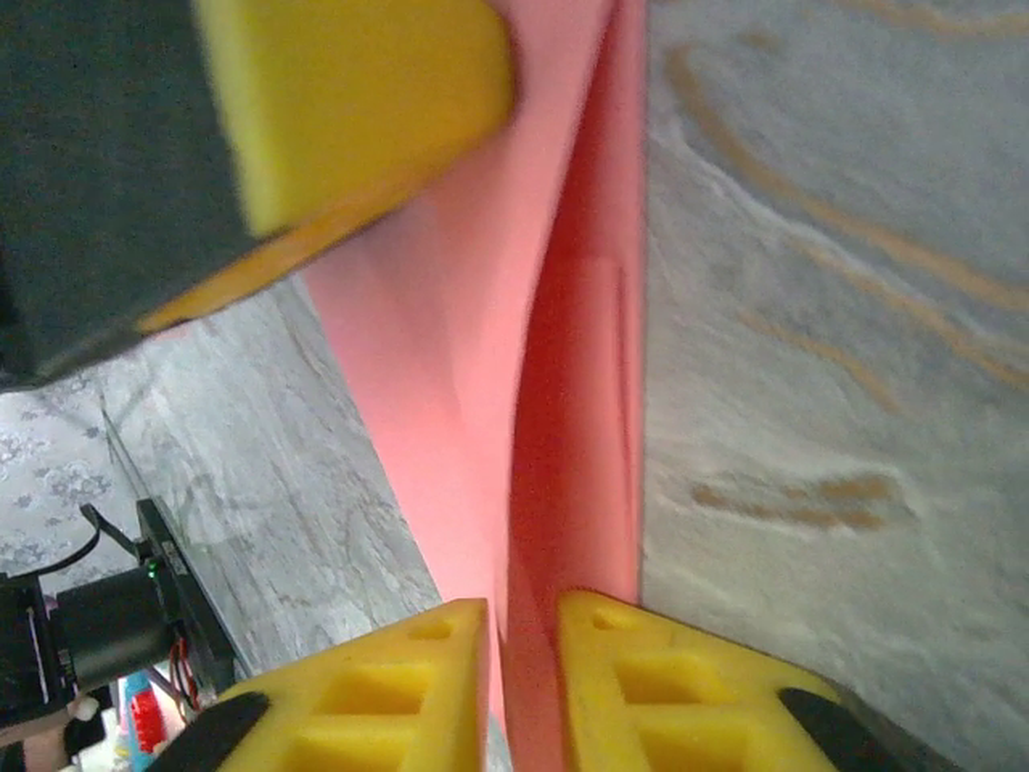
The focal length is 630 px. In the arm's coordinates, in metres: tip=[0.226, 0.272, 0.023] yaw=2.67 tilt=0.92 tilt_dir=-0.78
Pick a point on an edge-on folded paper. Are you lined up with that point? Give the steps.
Edge-on folded paper: pixel (563, 404)
Where the gripper would land if lowered straight down: (547, 613)
Gap right in the image ≈ 0.002 m
Gap up in the image ≈ 0.034 m
Image right, in the arm's axes = (cos(yaw), sin(yaw)) = (cos(2.67), sin(2.67)) = (-0.891, 0.454)
Image up, in the arm's axes = (-sin(yaw), cos(yaw)) = (-0.454, -0.891)
Move = gap right × image right + gap up × image up = 0.002 × (-0.891, 0.454) + 0.034 × (-0.454, -0.891) = (-0.017, -0.029) m
Goal = tip + move = (0.226, 0.272) + (-0.017, -0.029) = (0.209, 0.243) m
Length of the move = √((-0.017)² + (-0.029)²) = 0.034 m
Lined up (within 0.02 m)? 0.034 ≥ 0.02, so no
